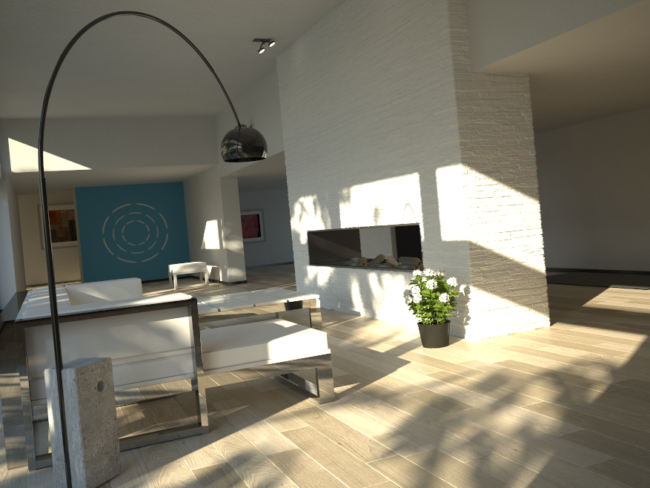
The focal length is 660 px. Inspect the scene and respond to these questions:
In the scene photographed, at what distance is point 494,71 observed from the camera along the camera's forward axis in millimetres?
4806

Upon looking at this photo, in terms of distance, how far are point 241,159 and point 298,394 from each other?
1.48 m

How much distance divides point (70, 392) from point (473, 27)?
3.65m

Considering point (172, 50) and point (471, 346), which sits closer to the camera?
point (471, 346)

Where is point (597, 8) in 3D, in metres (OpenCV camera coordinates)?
(1.54, -1.33, 3.63)

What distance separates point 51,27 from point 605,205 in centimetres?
659

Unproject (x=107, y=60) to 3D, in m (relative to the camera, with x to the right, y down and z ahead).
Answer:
(-2.51, -2.13, 7.65)

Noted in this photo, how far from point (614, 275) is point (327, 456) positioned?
6270 millimetres

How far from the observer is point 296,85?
7.55 metres

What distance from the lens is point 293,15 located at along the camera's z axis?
657 cm

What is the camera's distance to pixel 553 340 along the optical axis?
4518 mm

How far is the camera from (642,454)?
7.79 feet

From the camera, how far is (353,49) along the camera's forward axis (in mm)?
6123

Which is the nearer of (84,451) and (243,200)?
(84,451)

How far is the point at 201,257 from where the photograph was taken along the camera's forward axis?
14.0 metres

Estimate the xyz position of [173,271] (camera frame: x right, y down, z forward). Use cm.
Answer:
(-276, 49, 1211)

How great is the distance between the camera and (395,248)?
1018 centimetres

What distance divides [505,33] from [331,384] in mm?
2622

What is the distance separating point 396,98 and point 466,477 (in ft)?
12.3

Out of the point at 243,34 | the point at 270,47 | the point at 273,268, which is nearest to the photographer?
the point at 243,34

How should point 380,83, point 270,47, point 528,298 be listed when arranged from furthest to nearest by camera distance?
point 270,47, point 380,83, point 528,298

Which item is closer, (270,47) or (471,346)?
(471,346)

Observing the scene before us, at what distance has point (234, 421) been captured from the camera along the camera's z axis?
330 centimetres
